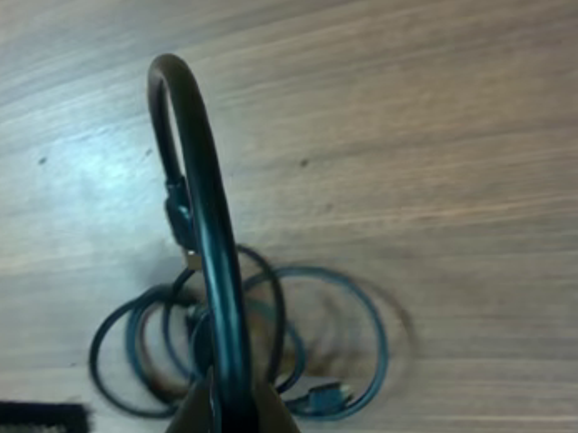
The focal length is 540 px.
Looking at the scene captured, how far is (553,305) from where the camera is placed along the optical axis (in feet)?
1.09

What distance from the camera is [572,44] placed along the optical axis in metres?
0.33

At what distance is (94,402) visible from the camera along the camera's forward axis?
422 mm

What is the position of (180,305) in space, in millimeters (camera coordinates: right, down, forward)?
(-82, 67, 399)

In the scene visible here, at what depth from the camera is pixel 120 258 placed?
1.353 feet

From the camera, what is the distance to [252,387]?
86 mm

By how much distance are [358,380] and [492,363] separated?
8.2 centimetres

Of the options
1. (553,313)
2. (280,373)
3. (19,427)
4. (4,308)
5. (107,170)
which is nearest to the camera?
(19,427)

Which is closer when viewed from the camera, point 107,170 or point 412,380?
point 412,380

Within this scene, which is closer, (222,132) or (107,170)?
(222,132)

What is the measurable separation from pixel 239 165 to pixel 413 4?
0.511ft

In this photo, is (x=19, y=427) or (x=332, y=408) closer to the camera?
(x=19, y=427)

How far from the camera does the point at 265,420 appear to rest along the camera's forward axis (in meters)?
0.08

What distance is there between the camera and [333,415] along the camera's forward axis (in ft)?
1.20

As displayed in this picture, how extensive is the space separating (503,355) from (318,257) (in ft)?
0.41

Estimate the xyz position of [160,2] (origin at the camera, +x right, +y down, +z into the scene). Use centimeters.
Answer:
(-9.8, -16.3, 40.0)

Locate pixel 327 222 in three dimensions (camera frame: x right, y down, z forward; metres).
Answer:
(0.025, 0.004, 0.368)

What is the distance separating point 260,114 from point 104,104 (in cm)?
13.2

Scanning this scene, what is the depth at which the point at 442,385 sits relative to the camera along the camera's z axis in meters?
0.35

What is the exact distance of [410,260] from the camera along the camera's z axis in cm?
35.4

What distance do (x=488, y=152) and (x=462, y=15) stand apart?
8.6 cm

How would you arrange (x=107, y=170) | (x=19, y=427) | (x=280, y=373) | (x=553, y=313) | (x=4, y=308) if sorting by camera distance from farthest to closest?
(x=4, y=308) > (x=107, y=170) > (x=280, y=373) > (x=553, y=313) > (x=19, y=427)

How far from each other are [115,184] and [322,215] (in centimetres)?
16.6
